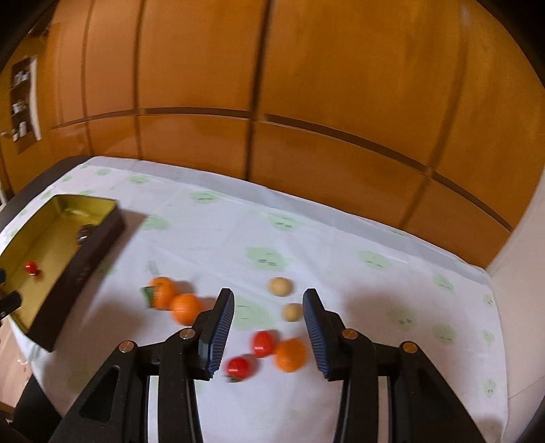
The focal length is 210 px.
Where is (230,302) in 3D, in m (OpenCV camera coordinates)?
(-0.020, 0.035, 0.110)

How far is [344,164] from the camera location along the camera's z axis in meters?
0.387

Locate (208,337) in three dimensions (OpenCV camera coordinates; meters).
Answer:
(-0.024, 0.040, 0.075)

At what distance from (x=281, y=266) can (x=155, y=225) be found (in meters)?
0.227

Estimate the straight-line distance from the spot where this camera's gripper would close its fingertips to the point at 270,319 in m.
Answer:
0.133

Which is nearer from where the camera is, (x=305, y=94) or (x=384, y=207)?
(x=305, y=94)

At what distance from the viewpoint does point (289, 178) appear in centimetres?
45.0

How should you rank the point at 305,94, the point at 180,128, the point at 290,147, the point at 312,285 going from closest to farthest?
the point at 312,285 < the point at 305,94 < the point at 290,147 < the point at 180,128

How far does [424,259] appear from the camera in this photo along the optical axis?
358mm

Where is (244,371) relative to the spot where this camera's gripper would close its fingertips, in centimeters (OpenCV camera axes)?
(-2.5, 9.7, 4.8)

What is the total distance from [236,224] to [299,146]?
20.5cm

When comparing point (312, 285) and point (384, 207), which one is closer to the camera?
point (312, 285)

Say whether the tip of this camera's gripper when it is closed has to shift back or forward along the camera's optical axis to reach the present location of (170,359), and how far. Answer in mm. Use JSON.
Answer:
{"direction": "back", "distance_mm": 69}

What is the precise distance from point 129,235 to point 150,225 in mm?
43

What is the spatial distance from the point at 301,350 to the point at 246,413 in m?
0.091

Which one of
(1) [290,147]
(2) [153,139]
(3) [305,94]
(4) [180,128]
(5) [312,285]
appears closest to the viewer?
(5) [312,285]

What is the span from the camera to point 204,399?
6.32 inches

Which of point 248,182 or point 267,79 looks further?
point 248,182

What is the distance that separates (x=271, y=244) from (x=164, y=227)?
7.30 inches

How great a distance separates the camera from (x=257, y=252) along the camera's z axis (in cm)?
32.2

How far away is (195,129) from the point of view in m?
0.438

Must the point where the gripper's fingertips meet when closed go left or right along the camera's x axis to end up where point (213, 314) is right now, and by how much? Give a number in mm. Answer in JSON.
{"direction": "left", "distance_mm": 26}

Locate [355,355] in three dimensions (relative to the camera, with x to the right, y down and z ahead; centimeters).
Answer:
(3.2, 4.3, 6.3)

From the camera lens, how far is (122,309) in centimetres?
21.1

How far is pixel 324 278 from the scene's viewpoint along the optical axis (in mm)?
302

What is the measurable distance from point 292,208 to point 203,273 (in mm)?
222

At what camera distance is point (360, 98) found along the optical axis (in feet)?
0.956
